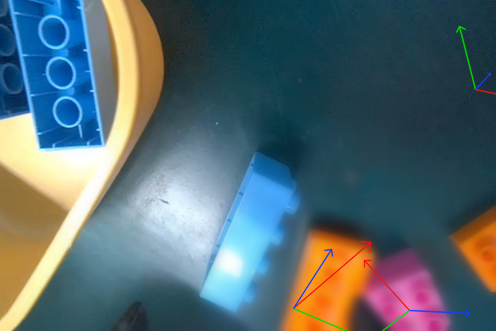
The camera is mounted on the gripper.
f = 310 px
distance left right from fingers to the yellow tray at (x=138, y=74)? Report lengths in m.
Left by 0.029 m

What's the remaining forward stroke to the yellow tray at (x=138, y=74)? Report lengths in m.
0.029 m

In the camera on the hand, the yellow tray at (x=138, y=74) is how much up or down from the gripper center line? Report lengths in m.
Up by 0.062 m

